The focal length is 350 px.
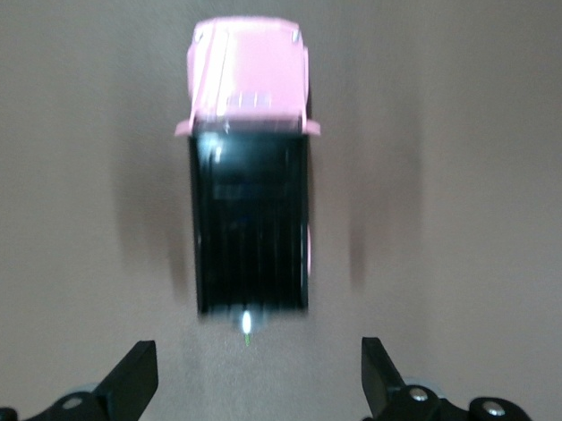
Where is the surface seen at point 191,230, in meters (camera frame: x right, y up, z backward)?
(-0.045, -0.010, -0.173)

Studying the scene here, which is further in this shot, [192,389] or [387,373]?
[192,389]

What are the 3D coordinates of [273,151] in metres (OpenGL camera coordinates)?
(-0.003, 0.023, -0.138)

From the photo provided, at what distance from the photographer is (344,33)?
0.545ft

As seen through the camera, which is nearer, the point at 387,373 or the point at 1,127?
the point at 387,373

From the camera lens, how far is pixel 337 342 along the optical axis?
0.602ft

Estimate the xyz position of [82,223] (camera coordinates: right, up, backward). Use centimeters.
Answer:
(-9.7, -0.6, -17.0)

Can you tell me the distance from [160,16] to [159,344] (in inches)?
6.34

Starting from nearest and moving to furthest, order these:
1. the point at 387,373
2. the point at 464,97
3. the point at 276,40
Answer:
the point at 387,373
the point at 276,40
the point at 464,97

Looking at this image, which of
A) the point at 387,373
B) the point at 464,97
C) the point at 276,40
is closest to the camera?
the point at 387,373

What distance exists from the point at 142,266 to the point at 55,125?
7.9 centimetres

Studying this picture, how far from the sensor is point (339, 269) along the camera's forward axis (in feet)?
0.587

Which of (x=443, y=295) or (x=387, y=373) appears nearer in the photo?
(x=387, y=373)

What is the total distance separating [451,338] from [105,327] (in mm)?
184

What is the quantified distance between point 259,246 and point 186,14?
0.113 m

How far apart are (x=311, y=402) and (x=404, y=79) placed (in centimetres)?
17.6

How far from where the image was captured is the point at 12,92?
0.162 m

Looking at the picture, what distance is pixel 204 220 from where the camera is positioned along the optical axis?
139mm

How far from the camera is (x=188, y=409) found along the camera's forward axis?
0.602 ft

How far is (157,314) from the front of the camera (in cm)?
17.7

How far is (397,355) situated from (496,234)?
3.27 inches

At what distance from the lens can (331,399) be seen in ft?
0.613

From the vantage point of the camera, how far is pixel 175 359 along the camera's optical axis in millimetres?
180
